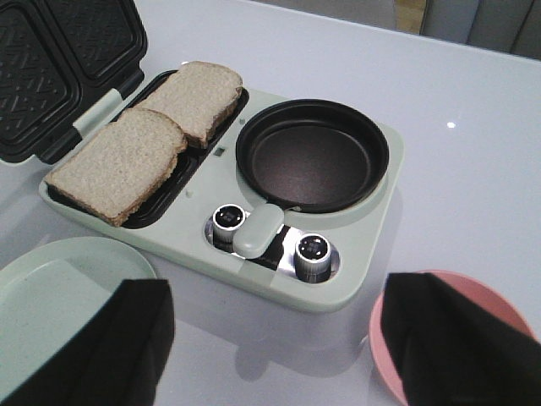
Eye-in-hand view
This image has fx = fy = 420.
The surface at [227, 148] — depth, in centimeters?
47.5 centimeters.
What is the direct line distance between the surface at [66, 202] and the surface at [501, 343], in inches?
17.1 inches.
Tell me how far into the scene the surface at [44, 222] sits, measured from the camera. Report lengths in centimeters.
48.6 centimeters.
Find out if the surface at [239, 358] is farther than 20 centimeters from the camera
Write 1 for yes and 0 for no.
1
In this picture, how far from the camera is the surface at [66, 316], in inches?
16.0 inches.
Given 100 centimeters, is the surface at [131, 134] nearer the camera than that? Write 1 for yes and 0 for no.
1
